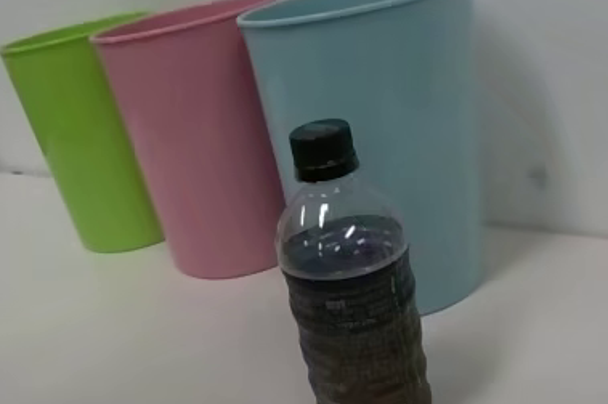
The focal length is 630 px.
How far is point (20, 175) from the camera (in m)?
1.061
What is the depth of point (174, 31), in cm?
47.3
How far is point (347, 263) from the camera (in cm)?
30.3
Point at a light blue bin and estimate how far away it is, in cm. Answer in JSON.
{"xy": [381, 129], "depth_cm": 40.3}
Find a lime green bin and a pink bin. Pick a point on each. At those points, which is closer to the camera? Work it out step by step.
Lime green bin: pixel (81, 132), depth ≈ 62.0 cm
Pink bin: pixel (201, 137), depth ≈ 52.0 cm
Depths: 52.0 < 62.0
Closer to the camera: pink bin
